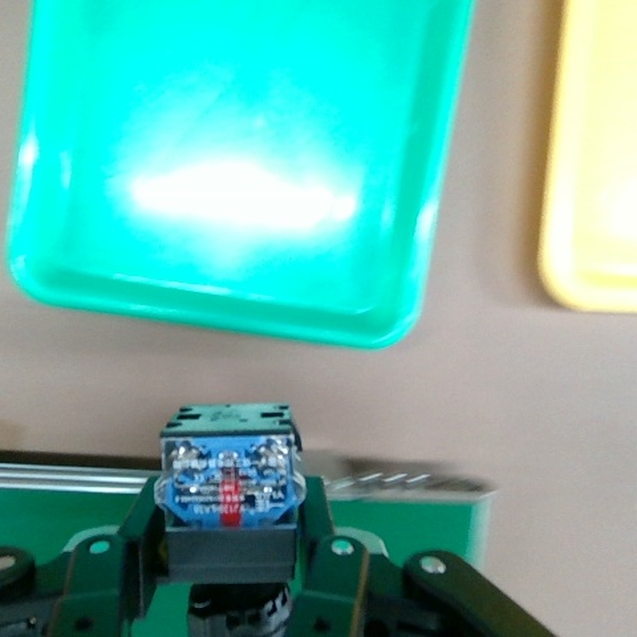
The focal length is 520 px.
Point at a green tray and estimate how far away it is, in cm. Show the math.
Location: (231, 159)
Endpoints: (20, 128), (440, 176)
Apparent size = sqrt((440 - 20)^2 + (176 - 128)^2) = 423 px
Actual size ≈ 25.3 cm
Distance from the camera = focal length * actual size / apparent size = 520 * 25.3 / 423 = 31.1 cm
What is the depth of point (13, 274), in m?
0.301
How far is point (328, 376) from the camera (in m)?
0.351
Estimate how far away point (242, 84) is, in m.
0.322
